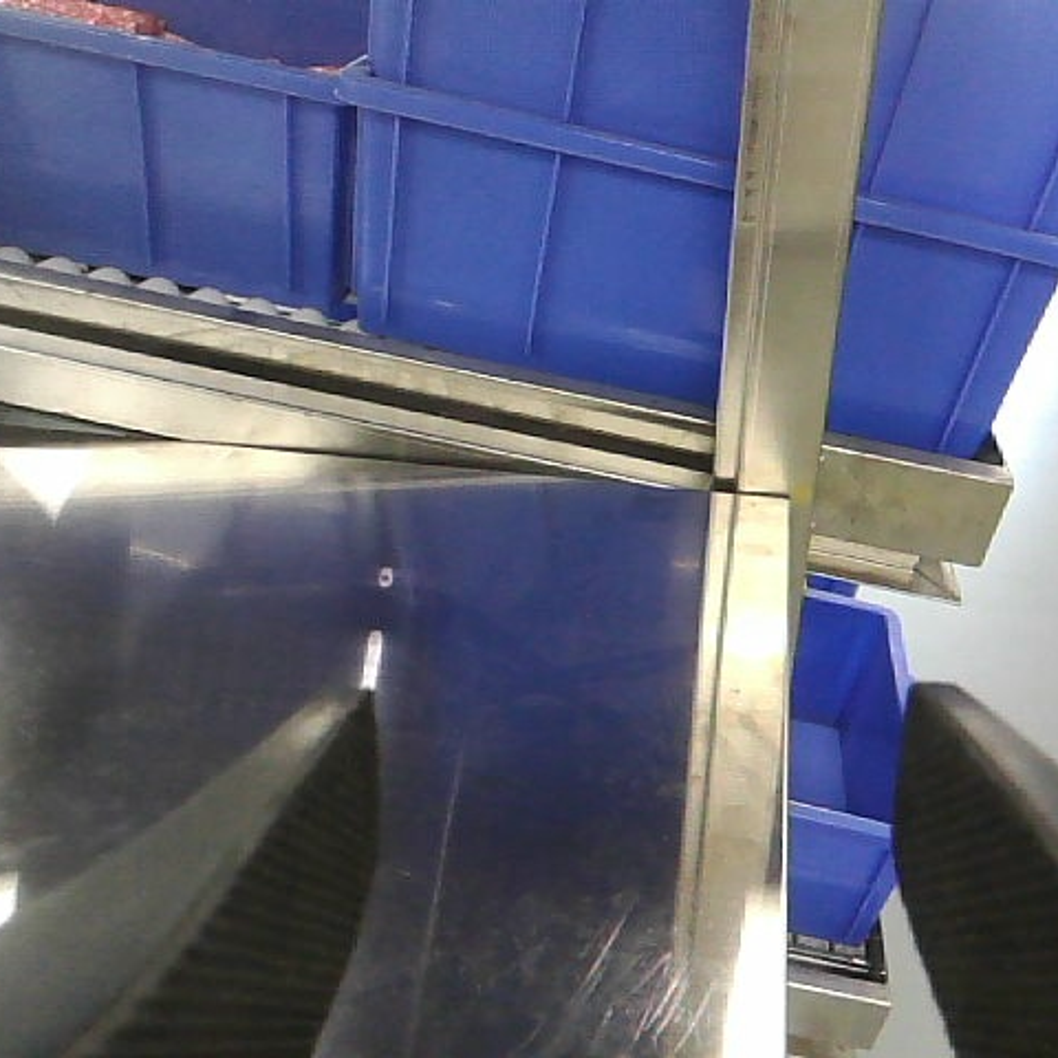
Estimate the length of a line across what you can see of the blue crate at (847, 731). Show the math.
Real span: about 40.7 cm
Endpoints: (831, 939), (857, 603)
Apparent span = sqrt((857 - 831)^2 + (939 - 603)^2) = 337 px
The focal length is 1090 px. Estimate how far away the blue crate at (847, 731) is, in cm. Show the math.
Depth = focal length * real span / apparent span = 1090 * 40.7 / 337 = 131.6 cm
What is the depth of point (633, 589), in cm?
59.6
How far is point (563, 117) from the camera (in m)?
0.68
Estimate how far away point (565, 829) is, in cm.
44.7
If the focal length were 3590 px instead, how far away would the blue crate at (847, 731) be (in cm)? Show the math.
Depth = focal length * real span / apparent span = 3590 * 40.7 / 337 = 433.6 cm
